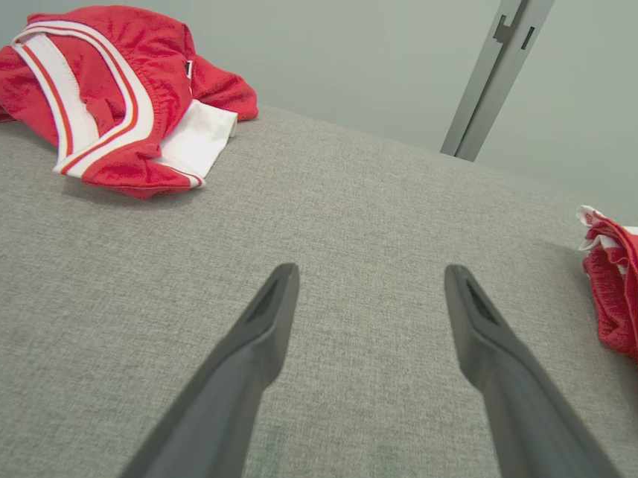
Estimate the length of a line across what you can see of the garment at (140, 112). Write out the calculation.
True size ~ 16.7 cm
Edges: (26, 27), (210, 165)
Size in the image = sqrt((210 - 26)**2 + (165 - 27)**2) = 230 px
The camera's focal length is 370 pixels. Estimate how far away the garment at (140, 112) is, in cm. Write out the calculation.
Distance from the camera = focal length * true size / size in the image = 370 * 16.7 / 230 = 26.9 cm
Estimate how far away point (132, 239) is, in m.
0.201
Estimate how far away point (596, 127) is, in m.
0.682
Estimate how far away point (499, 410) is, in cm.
7.0
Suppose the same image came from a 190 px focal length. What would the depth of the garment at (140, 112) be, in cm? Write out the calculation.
Distance from the camera = focal length * true size / size in the image = 190 * 16.7 / 230 = 13.8 cm
